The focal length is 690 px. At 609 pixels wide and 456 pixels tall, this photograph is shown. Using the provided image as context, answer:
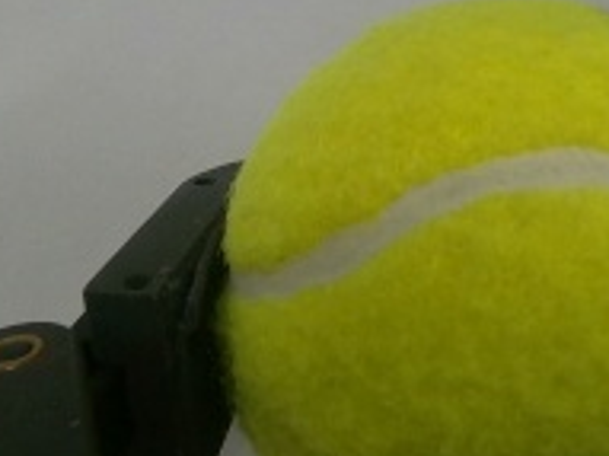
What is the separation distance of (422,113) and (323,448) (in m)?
0.033

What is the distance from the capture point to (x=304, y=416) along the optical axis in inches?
2.66

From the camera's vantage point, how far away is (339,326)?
0.210 feet

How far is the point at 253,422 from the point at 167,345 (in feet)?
0.039

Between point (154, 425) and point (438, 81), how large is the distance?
0.047 metres

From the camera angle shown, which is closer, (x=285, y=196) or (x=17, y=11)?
(x=285, y=196)

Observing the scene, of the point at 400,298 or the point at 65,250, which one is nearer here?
the point at 400,298

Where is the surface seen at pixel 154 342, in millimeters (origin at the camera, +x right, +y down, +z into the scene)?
(-15, 12, 75)

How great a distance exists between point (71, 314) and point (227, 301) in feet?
0.233

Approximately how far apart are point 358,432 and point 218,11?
4.77 inches

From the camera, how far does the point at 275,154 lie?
71 millimetres

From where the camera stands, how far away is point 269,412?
71 mm

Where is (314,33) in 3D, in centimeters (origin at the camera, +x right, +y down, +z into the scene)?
(0.3, -4.6, 16.4)

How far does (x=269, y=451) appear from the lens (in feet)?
0.243

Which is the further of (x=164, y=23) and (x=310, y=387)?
(x=164, y=23)

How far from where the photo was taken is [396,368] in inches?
2.41

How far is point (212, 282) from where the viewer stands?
8.3 centimetres

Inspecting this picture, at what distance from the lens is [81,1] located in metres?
0.156

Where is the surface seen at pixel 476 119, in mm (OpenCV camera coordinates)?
(15, -10, 60)

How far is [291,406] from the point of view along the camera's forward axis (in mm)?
69

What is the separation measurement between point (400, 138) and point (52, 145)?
0.104 metres
